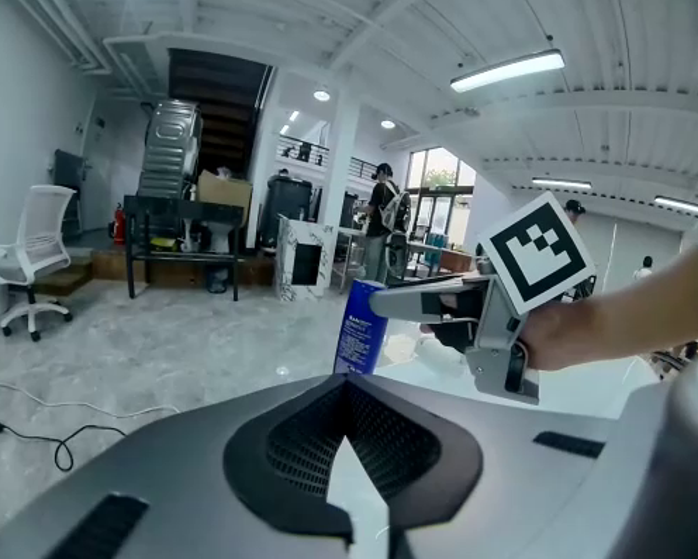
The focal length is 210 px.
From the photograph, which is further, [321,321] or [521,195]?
[521,195]

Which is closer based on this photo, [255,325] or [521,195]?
[255,325]

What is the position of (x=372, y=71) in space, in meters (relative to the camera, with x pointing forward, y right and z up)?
(2.034, 0.328, 2.694)

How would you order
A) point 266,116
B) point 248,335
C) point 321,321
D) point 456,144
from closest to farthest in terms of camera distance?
point 248,335 < point 321,321 < point 266,116 < point 456,144

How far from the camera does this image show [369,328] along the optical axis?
23.3cm

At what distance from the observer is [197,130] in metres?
1.859

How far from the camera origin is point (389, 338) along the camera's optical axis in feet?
5.930

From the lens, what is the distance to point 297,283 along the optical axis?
2135mm

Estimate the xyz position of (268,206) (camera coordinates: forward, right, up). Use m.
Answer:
(2.502, -1.033, 0.932)

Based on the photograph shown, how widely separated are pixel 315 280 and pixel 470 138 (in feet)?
12.568

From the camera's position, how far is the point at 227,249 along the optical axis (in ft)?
7.380

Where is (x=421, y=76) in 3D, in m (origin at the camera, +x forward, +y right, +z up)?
(1.962, 0.951, 2.556)

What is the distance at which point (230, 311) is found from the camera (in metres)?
1.627

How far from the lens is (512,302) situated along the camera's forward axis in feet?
0.403

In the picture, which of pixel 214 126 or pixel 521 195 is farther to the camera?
pixel 521 195

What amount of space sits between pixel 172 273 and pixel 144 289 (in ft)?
1.135

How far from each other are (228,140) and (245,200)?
189.4 centimetres

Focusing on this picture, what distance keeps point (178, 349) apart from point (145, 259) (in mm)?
1026

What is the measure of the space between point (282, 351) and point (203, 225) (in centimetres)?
207.8

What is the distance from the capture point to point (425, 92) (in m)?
2.255

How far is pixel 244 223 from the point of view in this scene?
222.6 cm

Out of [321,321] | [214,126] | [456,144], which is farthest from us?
[456,144]

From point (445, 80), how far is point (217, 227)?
10.991 feet
